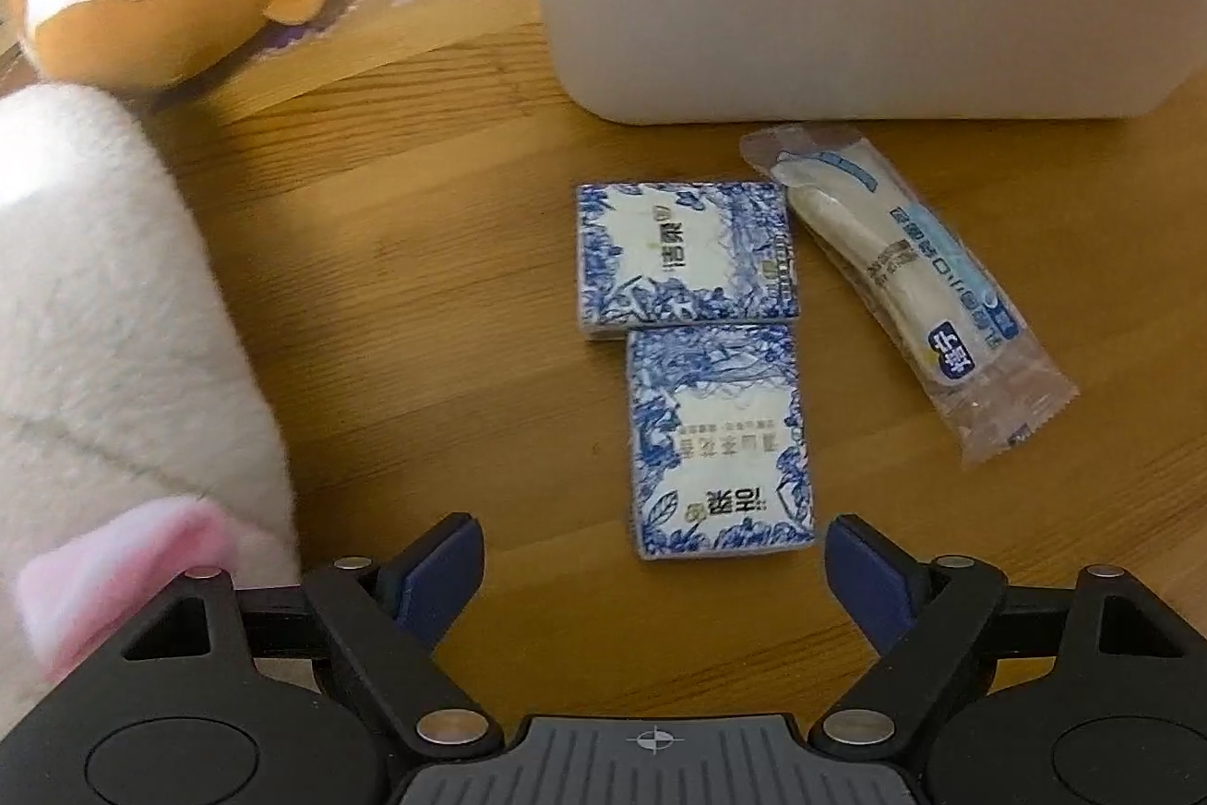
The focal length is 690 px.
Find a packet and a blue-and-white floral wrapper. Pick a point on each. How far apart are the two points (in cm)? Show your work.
Packet: at (973, 351), depth ~ 18.4 cm
Blue-and-white floral wrapper: at (722, 484), depth ~ 16.9 cm
Gap across the image ~ 8.2 cm
Depth gap = 18.4 - 16.9 = 1.5 cm
Distance = sqrt(gap across the image**2 + depth gap**2) = sqrt(8.2**2 + 1.5**2) = 8.3 cm
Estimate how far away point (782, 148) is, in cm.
21.0
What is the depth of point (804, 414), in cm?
18.7
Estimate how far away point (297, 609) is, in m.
0.083
